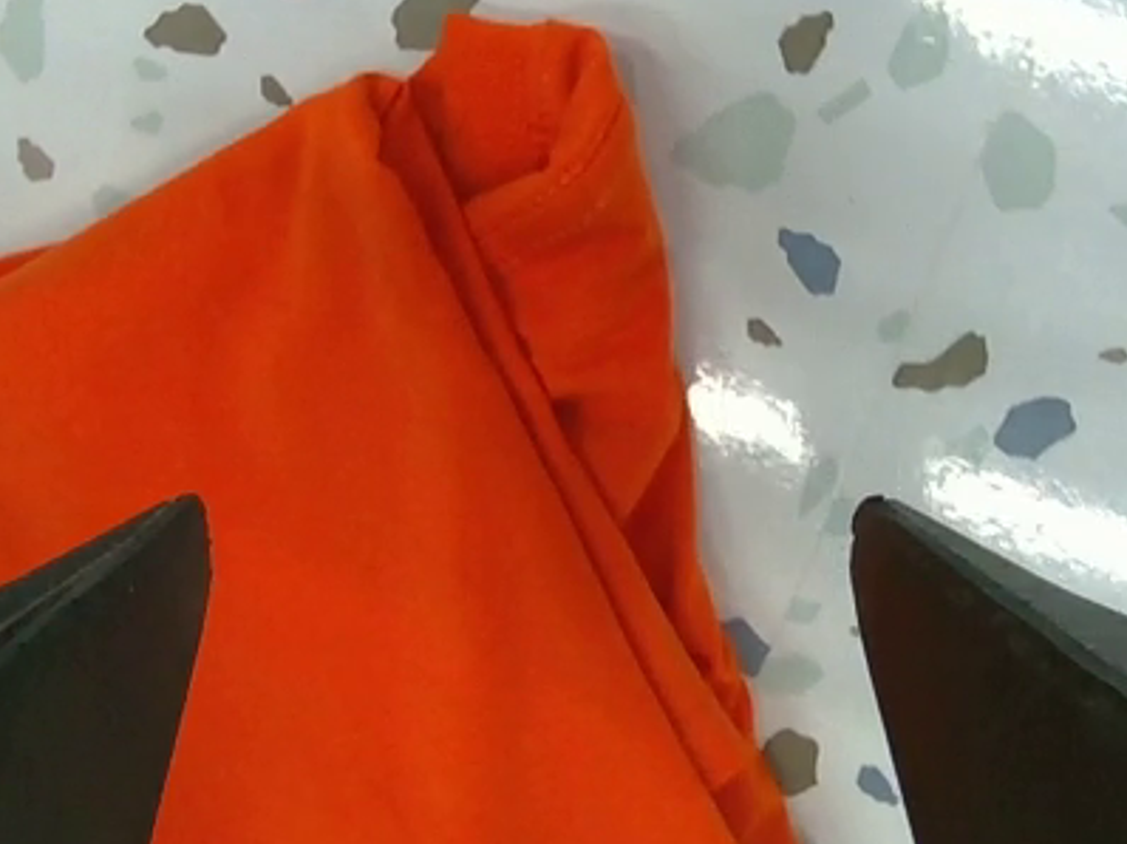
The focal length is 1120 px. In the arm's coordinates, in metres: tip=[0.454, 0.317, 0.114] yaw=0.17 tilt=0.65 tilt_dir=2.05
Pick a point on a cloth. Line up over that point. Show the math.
Cloth: at (468, 774)
Going straight down, the gripper lands at: (617, 389)
Offset right in the picture ≈ -0.028 m
Offset up in the picture ≈ -0.082 m
Picture right, in the arm's axes = (cos(yaw), sin(yaw)) = (cos(0.17), sin(0.17)) = (0.986, 0.169)
Picture up, in the arm's axes = (-sin(yaw), cos(yaw)) = (-0.169, 0.986)
Move = offset right × picture right + offset up × picture up = -0.028 × (0.986, 0.169) + (-0.082) × (-0.169, 0.986) = (-0.014, -0.086) m
Goal = tip + move = (0.454, 0.317) + (-0.014, -0.086) = (0.440, 0.231) m
Length of the move = √((-0.014)² + (-0.086)²) = 0.087 m
Lined up before moving (within 0.02 m)? 0.087 ≥ 0.02, so no
